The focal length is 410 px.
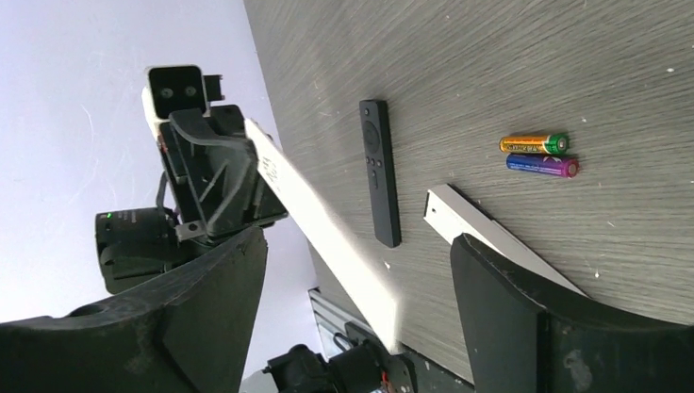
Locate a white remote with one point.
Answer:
[492, 240]

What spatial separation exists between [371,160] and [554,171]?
21.1 cm

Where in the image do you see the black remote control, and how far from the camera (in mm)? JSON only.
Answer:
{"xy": [381, 172], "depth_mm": 397}

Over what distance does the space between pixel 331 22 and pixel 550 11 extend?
28.3 centimetres

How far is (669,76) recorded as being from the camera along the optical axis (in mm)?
163

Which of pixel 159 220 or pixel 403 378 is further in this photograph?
pixel 403 378

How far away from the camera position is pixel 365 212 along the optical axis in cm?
48.8

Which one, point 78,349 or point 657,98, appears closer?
point 78,349

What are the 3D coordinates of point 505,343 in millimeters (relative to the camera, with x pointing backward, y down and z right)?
(-93, 34, 37)

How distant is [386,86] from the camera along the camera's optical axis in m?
0.373

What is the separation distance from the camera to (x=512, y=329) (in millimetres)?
88

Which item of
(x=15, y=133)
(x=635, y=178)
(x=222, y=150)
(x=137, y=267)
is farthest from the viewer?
(x=15, y=133)

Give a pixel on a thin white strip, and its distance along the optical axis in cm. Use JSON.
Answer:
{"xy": [322, 221], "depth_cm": 16.7}

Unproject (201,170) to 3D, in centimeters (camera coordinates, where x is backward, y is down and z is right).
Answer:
(-29.2, -1.9, -10.2)

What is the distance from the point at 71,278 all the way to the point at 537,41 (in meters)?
0.777

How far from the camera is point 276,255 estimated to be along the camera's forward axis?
0.830 m

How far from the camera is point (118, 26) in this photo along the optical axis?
727 millimetres

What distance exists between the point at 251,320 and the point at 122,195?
0.697 m

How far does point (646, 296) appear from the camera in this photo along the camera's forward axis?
0.643 ft

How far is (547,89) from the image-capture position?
0.716 ft
